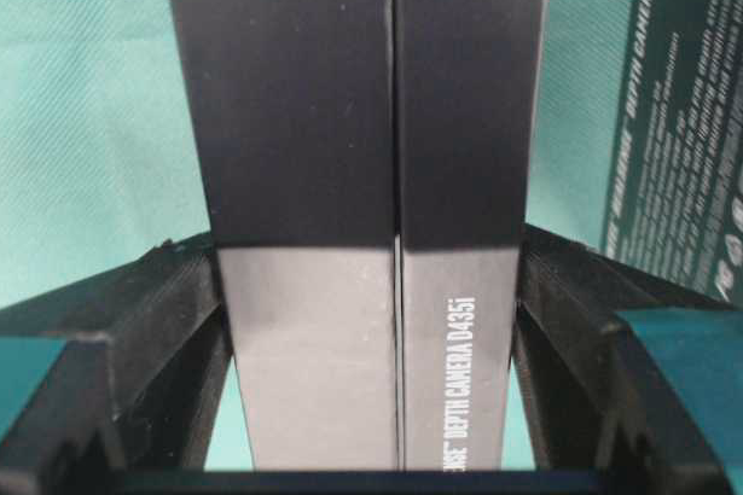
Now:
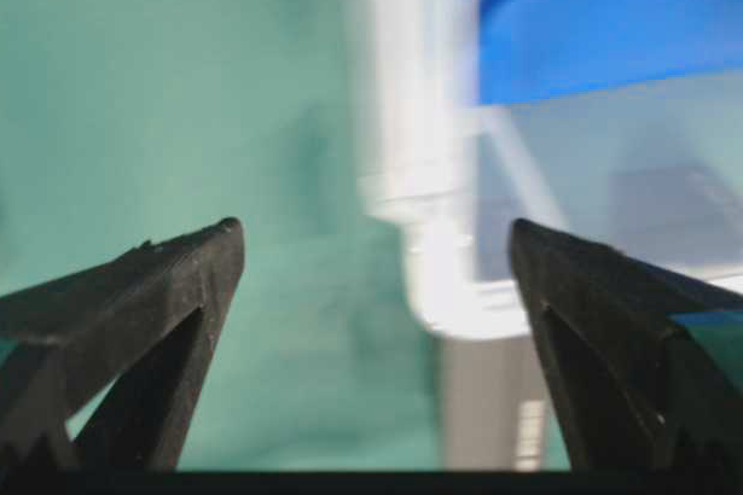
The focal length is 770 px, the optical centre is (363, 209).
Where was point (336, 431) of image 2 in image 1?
hidden
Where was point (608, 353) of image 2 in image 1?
on the gripper
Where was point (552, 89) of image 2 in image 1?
out of view
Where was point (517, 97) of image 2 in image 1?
out of view
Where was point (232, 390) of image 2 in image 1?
out of view
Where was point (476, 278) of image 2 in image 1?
out of view
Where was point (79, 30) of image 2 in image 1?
out of view
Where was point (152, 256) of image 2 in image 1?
on the gripper
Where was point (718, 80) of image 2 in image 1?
out of view
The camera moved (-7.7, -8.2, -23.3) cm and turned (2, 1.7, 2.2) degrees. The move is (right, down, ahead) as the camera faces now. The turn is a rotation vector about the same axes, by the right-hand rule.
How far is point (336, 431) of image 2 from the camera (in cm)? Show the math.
In image 1: hidden, so can't triangulate
Depth by eye ≈ 49.3 cm
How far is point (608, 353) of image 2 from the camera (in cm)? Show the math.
In image 1: it moves with the camera, so can't triangulate
Depth by eye ≈ 12.4 cm
